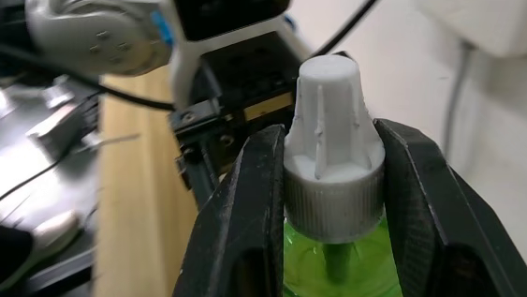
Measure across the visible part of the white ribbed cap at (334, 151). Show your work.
True span ≈ 4.5 cm
Edges: (334, 55), (334, 243)
Apparent span = 243 - 55 = 188 px
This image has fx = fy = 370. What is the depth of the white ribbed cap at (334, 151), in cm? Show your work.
Distance from the camera = focal length * true span / apparent span = 370 * 4.5 / 188 = 8.9 cm
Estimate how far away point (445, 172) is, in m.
0.070
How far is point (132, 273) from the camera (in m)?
0.307
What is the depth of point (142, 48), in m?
0.206
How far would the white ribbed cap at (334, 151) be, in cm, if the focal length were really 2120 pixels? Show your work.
Distance from the camera = focal length * true span / apparent span = 2120 * 4.5 / 188 = 50.7 cm
